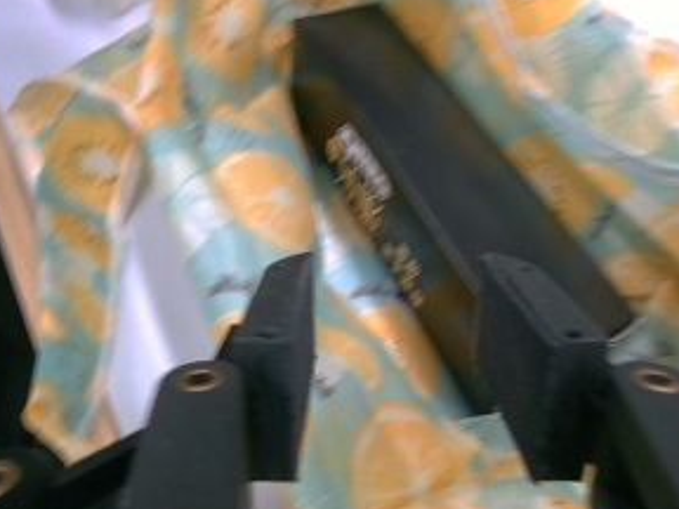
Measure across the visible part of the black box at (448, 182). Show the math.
Real span ~ 6.2 cm
Endpoints: (368, 232), (498, 151)
Span in the image = sqrt((498 - 368)**2 + (232 - 151)**2) = 153 px
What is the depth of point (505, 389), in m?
0.09
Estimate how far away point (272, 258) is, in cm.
17.0
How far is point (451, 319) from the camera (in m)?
0.19
